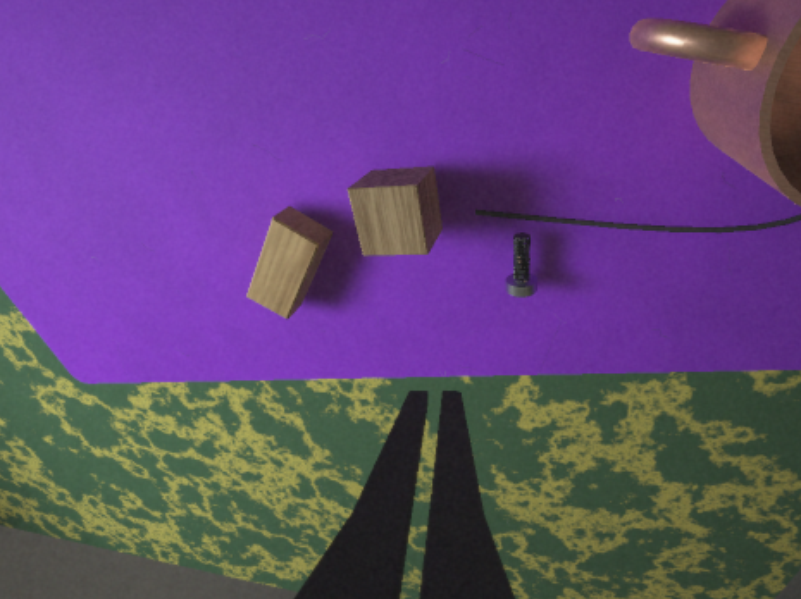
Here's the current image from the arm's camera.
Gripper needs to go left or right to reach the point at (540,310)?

right

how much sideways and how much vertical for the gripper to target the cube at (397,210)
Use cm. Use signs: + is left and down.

(2.5, -4.9)

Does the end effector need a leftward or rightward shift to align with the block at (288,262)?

left

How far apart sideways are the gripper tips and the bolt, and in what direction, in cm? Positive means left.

-4.3

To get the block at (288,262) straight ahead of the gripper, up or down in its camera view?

up

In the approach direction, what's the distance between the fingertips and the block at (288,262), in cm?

13.0

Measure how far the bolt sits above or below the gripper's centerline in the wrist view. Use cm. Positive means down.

-0.9

